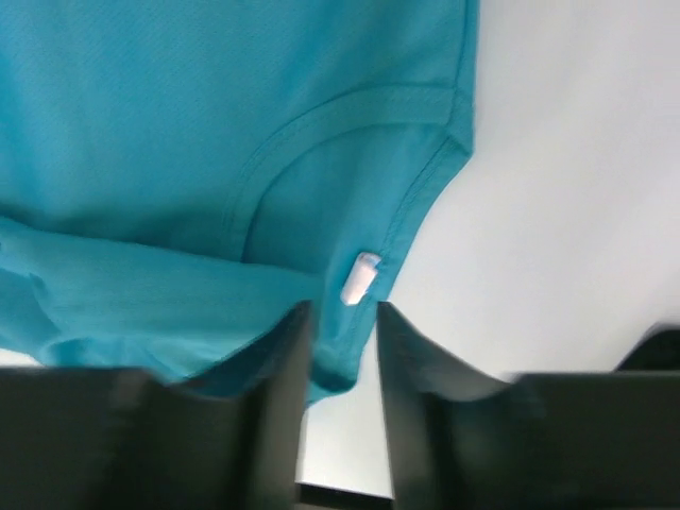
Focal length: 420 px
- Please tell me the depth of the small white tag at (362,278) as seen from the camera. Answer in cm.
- 22.9 cm
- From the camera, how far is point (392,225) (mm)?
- 215 mm
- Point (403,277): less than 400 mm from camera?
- yep
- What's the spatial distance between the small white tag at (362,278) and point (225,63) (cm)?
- 12.5 cm
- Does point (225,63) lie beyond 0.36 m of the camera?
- nope
